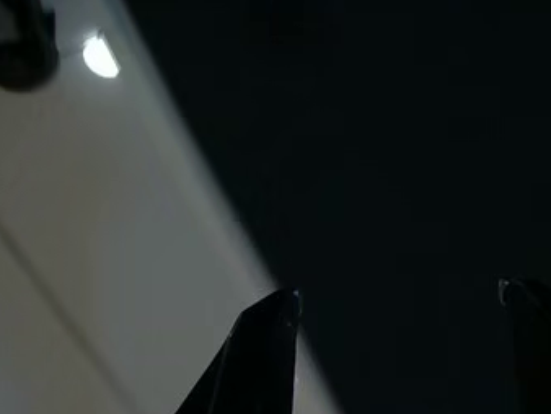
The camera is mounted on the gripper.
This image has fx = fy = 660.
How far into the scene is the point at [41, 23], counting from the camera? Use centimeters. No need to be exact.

62 cm

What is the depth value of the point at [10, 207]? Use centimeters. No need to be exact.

69 cm

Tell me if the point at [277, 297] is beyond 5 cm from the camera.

Yes

